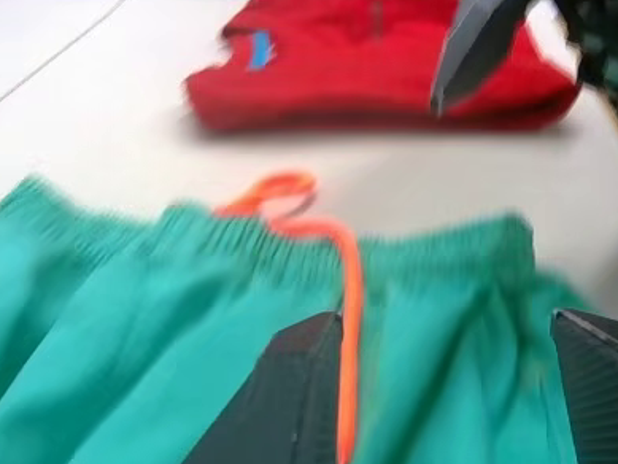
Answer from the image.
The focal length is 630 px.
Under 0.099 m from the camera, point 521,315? no
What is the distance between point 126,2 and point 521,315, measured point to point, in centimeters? The distance is about 56.3 cm.
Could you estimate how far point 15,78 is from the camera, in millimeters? Depth: 481 mm.
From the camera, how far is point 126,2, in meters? About 0.651 m from the camera.
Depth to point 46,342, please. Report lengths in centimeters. Its depth is about 20.0 cm.
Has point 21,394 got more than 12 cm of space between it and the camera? yes
